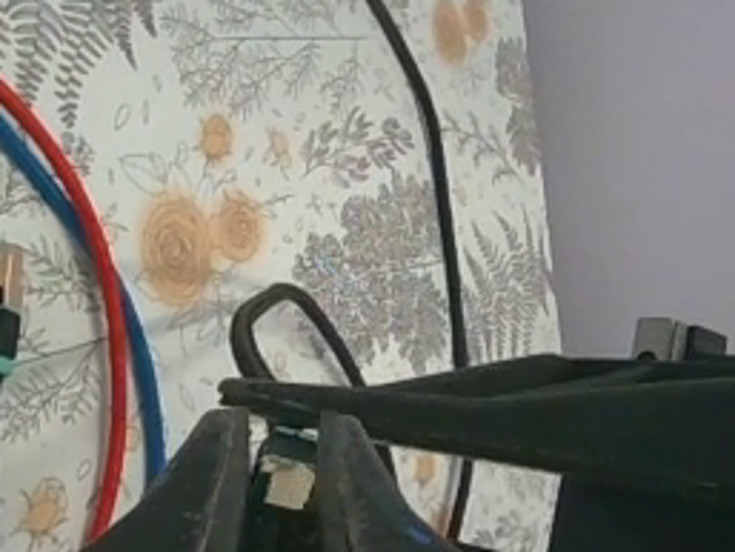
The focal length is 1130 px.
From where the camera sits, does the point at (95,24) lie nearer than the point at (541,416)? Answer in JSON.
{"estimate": false}
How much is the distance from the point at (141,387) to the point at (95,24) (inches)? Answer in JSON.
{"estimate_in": 5.3}
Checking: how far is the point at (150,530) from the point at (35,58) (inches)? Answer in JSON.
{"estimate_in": 12.6}
